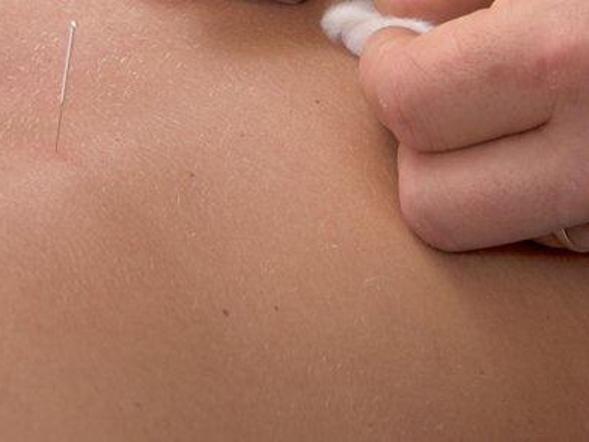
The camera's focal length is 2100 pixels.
Can you tell how far the cotton ball @ x=363, y=23 is from the camera? (Unit: mm) A rough figure will do. Digits only. 487
Can you tell how far point x=83, y=251 is from the camera? (Unit: mm) A rough figure will do. Digits only. 431
Can you tell how far point x=238, y=148 is from the camera? (Unit: mm) A rough figure will do. Digits only. 459
Can you tell how far point x=186, y=124 is from the camera? (Unit: mm) A rough figure will do. Digits only. 462
Can you tell how far point x=36, y=248 is from the camera? (Unit: mm) A rough figure will do. Digits only. 427
The cotton ball @ x=363, y=23 and point x=83, y=251: distance? (Unit: mm) A rough figure will do. Digits only. 95
